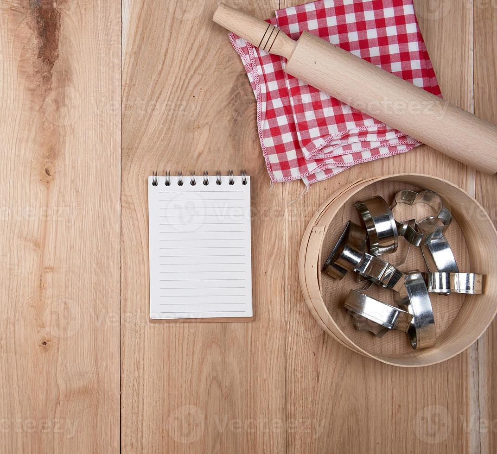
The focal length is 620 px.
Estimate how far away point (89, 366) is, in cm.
64.7
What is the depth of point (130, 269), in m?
0.65
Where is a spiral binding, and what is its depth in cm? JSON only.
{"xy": [204, 178], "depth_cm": 64.5}
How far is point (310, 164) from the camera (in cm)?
63.9
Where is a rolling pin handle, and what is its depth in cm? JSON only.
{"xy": [255, 31], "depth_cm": 61.2}
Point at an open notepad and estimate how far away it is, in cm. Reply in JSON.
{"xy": [200, 248], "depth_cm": 64.5}
